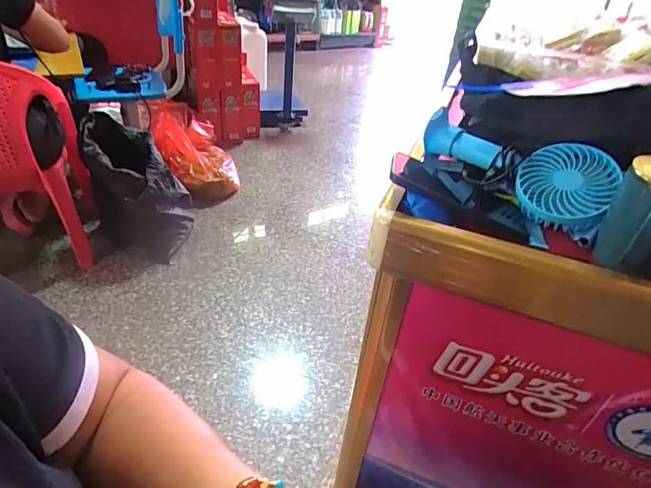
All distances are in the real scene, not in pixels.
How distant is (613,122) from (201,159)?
1.326 m

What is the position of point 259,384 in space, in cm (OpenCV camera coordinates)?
(-16.4, 34.7, 102.9)

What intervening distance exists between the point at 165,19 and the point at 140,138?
37.9cm

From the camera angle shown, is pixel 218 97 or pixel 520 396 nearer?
pixel 520 396

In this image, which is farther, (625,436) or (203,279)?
(203,279)

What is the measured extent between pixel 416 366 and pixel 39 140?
1.169 m

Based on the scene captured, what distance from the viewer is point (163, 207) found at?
1.287m

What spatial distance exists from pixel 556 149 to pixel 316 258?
99.1cm

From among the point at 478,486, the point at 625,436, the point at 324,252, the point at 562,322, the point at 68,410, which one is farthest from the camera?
the point at 324,252

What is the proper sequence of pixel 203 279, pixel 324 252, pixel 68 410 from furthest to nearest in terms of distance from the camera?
pixel 324 252
pixel 203 279
pixel 68 410

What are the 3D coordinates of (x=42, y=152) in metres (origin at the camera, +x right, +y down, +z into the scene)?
(-0.795, -0.257, 1.174)

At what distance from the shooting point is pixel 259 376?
104.6 cm

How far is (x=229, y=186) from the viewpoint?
1.535 m

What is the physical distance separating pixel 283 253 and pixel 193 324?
15.44 inches

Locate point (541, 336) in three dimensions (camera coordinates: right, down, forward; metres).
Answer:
(0.224, 0.096, 0.433)

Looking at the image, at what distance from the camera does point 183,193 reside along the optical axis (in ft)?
4.367

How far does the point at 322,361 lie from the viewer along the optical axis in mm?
1102

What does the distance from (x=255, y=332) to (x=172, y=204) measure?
0.479 m

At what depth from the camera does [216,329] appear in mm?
1138

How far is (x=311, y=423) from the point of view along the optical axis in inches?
38.28

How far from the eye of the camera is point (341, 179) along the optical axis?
1753 millimetres

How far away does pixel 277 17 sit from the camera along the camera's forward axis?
1.623 m
